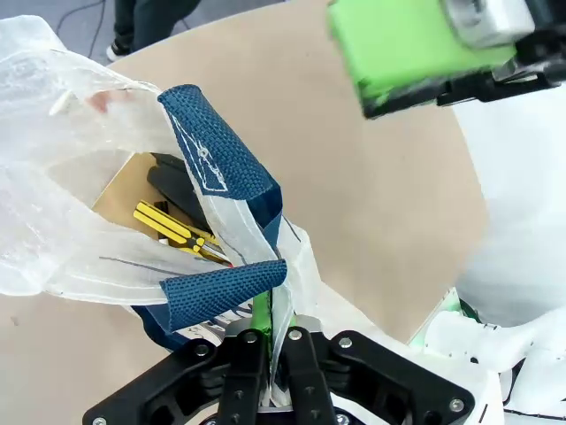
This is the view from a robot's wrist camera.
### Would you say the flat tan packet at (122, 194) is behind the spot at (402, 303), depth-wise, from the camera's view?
no

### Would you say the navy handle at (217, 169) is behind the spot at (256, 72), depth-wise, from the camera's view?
no

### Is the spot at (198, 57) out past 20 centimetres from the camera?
yes

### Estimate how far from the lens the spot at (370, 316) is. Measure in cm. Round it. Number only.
48

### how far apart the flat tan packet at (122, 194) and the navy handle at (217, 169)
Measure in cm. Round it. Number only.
25

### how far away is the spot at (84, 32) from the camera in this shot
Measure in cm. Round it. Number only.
89

